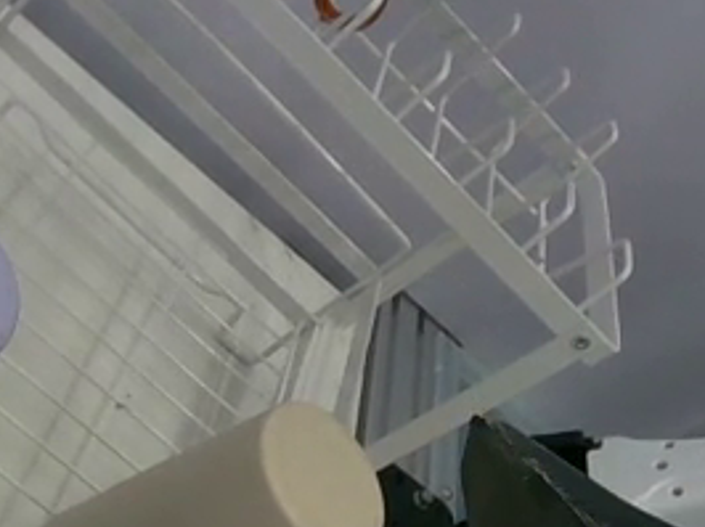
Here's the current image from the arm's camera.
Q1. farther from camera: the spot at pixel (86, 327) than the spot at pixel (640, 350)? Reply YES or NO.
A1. NO

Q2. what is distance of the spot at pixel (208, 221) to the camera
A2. 64.6 centimetres

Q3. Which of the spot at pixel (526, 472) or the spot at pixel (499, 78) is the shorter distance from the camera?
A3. the spot at pixel (526, 472)

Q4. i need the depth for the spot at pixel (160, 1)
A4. 73.1 centimetres

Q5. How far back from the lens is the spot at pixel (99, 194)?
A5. 64.5 centimetres

